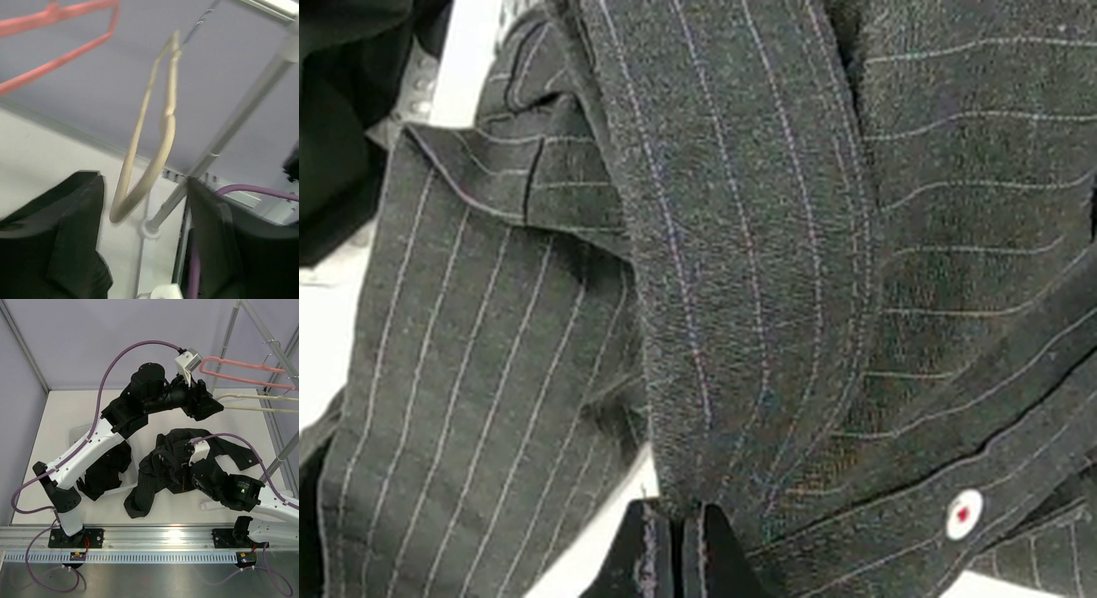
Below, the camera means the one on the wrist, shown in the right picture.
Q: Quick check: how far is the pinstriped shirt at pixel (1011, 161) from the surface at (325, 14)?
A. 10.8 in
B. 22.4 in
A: A
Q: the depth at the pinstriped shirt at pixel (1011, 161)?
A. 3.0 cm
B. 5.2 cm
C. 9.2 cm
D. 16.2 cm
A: D
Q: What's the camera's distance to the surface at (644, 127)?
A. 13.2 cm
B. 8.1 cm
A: A
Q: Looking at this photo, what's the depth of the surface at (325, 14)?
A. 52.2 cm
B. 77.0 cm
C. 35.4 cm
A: C
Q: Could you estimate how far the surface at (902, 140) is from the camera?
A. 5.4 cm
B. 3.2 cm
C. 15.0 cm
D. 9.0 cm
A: C
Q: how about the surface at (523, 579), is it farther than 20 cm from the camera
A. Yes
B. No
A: A
